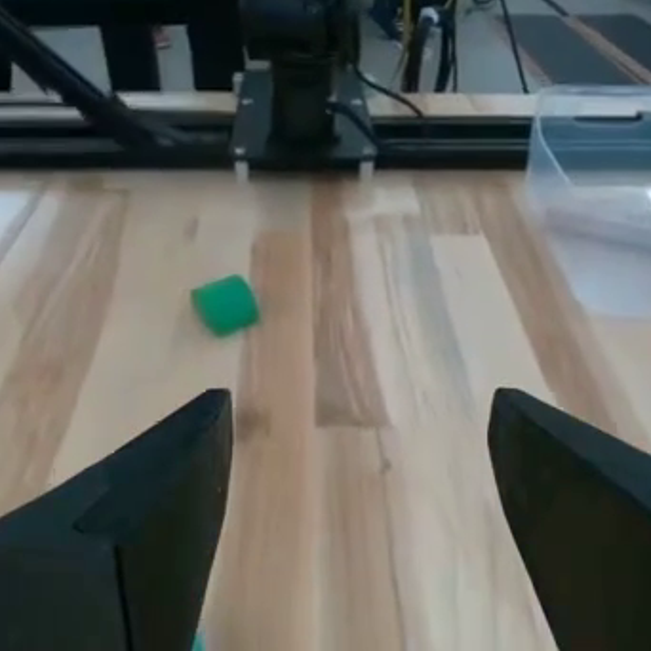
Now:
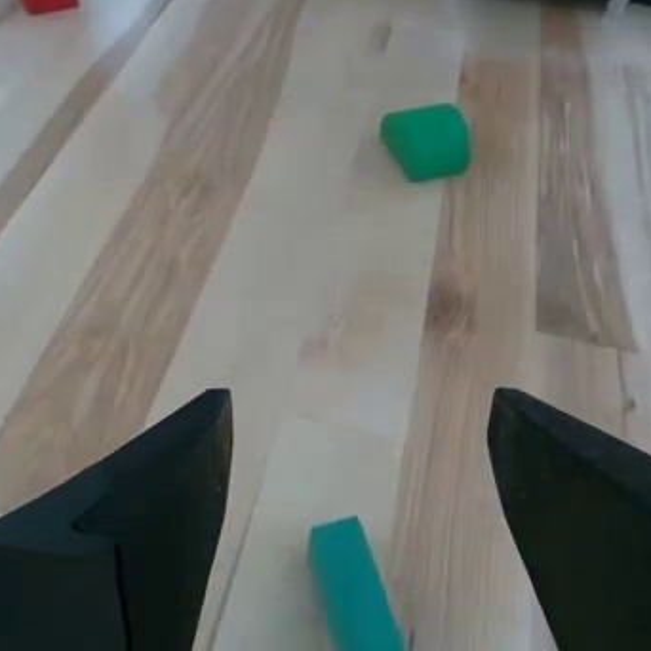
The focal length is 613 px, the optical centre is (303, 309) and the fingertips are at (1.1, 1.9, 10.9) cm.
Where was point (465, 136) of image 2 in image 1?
[251, 296]
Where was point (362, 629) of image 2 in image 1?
out of view
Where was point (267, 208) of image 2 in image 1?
[107, 378]
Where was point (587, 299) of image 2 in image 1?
[352, 396]
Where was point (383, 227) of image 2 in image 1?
[198, 374]
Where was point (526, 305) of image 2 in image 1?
[307, 410]
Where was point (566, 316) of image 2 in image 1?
[337, 412]
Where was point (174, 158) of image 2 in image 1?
[30, 354]
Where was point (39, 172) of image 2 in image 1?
out of view
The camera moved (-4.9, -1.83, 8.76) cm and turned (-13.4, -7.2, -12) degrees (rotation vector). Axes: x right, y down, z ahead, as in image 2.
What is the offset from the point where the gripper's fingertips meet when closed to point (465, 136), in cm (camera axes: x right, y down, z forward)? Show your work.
In image 1: (251, 296)
Lens distortion: small
With the camera's turn undone = (251, 296) rotated by (13.4, 7.2, 12) degrees = (347, 147)
Disparity in x = 347 - 465 = -118 px
Pixels from centre = 347 - 303 = 44 px
Depth = (focal length × move right - pixels from centre × move ahead) / disparity = (613 × (-4.9) - 44 × 8.76) / (-118) = (-3003.7 - 385.44) / (-118) = -3389.14 / (-118) = 28.7 cm
Right of the camera = (x - centre x) × depth / focal length = (465 - 303) × 28.7 / 613 = 7.6 cm
Down from the camera = (y - centre y) × depth / focal length = (136 - 309) × 28.7 / 613 = -8.1 cm
From the fingertips = (right, down, depth) - fingertips = (7.6, -8.1, 28.7) - (1.1, 1.9, 10.9) = (6.5, -10.0, 17.8) cm
Between the fingers? no
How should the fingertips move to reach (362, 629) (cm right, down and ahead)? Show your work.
In image 1: out of view, so can't triangulate
Estimated depth ≈ 15.4 cm
Right of the camera = (x - centre x) × depth / focal length = (362 - 303) × 15.4 / 613 = 1.5 cm
Down from the camera = (y - centre y) × depth / focal length = (629 - 309) × 15.4 / 613 = 8.0 cm
From the fingertips = (right, down, depth) - fingertips = (1.5, 8.0, 15.4) - (1.1, 1.9, 10.9) = (0.4, 6.1, 4.5) cm
Between the fingers? no
